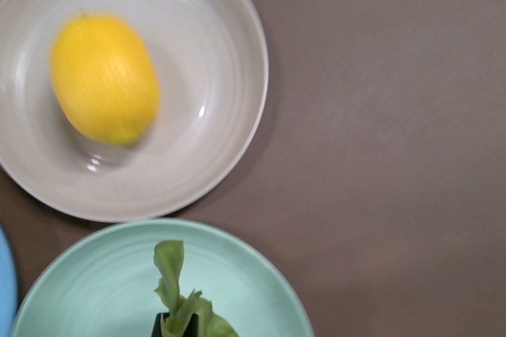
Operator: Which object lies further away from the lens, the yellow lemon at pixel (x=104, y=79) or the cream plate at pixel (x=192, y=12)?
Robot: cream plate
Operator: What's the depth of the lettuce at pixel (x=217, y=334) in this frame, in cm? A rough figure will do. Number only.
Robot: 16
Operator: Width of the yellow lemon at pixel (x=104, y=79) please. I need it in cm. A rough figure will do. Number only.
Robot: 6
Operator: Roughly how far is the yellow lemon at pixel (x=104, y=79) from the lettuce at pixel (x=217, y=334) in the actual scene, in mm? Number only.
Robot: 145
